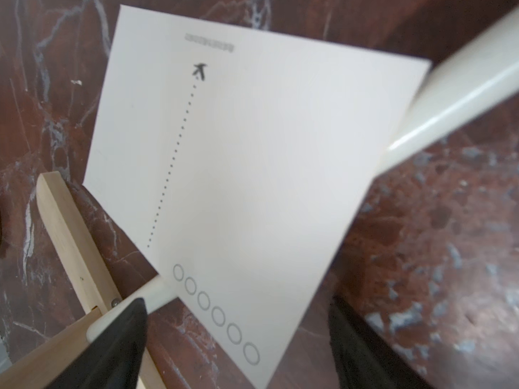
Question: What side-to-side motion aligns the claw with the white dowel @ x=475, y=71, in inches?
Answer: right by 2.0

Question: Given the wrist camera frame, should the end effector be moved up or down to point directly at the white dowel @ x=475, y=71?
Answer: up

Question: Please tell me the depth of the white dowel @ x=475, y=71 as seen from the camera. Report lengths in inches. Leave out the unit.
Answer: 2.0

